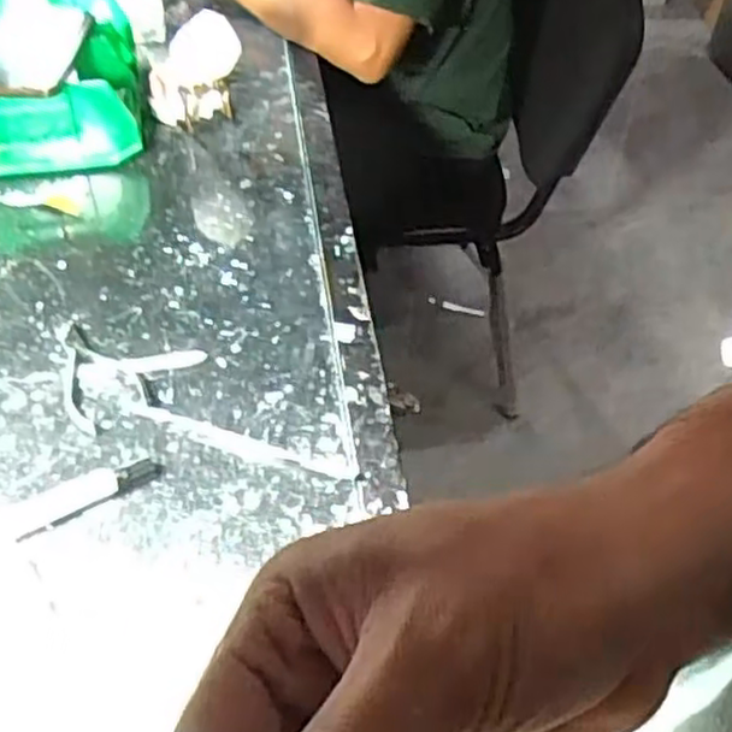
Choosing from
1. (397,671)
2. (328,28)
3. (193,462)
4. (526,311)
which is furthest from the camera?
(526,311)

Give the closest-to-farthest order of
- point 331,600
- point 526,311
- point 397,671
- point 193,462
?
point 397,671 < point 331,600 < point 193,462 < point 526,311

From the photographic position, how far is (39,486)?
569 mm

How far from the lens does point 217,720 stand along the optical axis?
18.3 cm

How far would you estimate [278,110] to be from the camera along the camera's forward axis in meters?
0.876

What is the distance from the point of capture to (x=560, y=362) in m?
1.628

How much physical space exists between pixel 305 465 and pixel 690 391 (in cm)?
117.2

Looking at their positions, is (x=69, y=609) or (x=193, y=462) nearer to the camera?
(x=69, y=609)

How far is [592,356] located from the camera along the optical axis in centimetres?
164.1

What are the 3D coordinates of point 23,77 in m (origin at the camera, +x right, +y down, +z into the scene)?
(-0.502, -0.423, 1.243)

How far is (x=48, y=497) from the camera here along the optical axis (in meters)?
0.552

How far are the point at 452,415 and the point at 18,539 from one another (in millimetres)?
1113

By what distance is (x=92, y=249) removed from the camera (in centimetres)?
72.4

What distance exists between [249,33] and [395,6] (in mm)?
183

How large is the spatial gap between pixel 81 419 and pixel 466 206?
2.566 feet

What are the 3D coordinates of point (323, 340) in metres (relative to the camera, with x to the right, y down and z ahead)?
(-0.033, -0.020, 0.658)

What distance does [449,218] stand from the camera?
1.244 meters

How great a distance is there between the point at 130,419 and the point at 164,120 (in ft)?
1.277

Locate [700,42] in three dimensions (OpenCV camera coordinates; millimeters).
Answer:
(938, -906, 2306)

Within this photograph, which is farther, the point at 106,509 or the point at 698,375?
the point at 698,375

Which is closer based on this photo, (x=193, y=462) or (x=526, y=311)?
(x=193, y=462)

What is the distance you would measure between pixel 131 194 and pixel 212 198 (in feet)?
0.236

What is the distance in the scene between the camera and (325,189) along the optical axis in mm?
789
